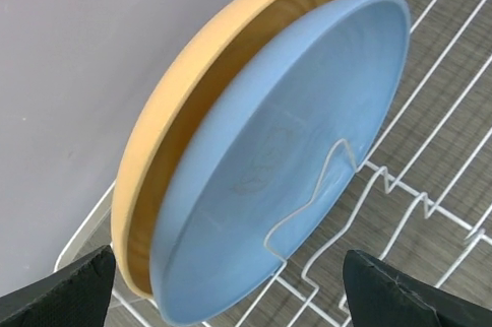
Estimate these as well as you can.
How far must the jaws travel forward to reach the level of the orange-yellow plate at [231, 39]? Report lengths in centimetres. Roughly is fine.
Around 5 centimeters.
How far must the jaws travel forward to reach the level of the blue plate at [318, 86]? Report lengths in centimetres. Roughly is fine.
Around 10 centimeters.
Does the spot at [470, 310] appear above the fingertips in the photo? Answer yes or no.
No.
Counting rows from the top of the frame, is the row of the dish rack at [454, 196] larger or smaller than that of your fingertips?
Smaller.
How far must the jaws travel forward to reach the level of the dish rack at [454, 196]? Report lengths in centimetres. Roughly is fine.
Around 11 centimeters.
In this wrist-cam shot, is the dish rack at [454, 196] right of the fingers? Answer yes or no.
Yes.
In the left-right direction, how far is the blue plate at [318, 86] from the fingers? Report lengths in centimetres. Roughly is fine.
Right by 4 centimeters.
